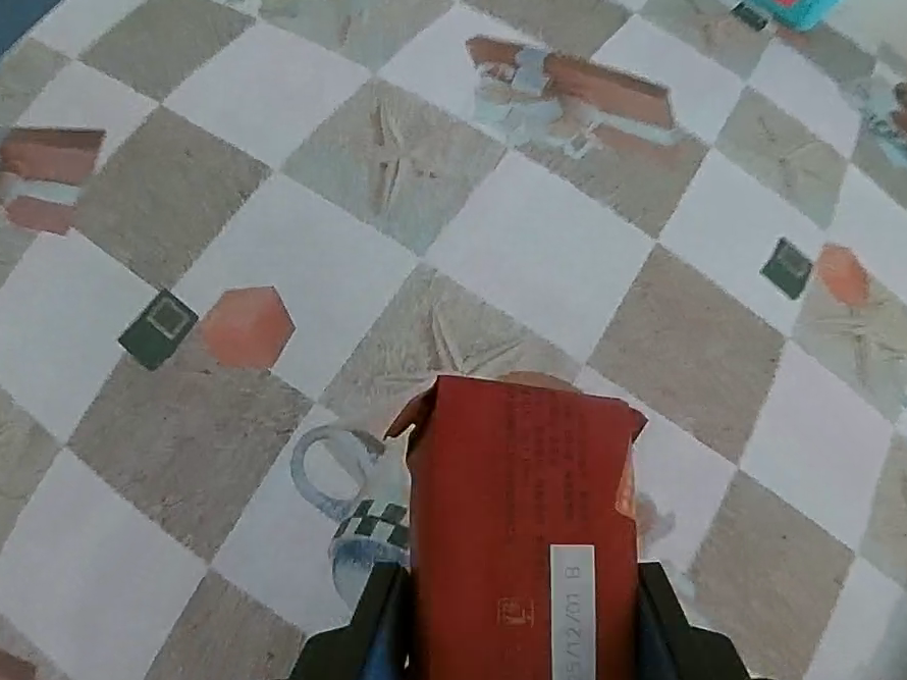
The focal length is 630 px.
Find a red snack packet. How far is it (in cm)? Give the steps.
Pixel: (526, 515)
Opposite edges: (411, 570), (636, 563)
Size in the image = sqrt((636 - 411)^2 + (570 - 563)^2) = 225 px
Physical size ≈ 4.0 cm
Distance from the camera = focal length * physical size / size in the image = 630 * 4.0 / 225 = 11.2 cm
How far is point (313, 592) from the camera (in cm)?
17.9
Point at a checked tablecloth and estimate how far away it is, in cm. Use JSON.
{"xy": [190, 209], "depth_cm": 19.7}
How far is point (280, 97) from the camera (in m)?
0.215
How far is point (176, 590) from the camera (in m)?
0.169
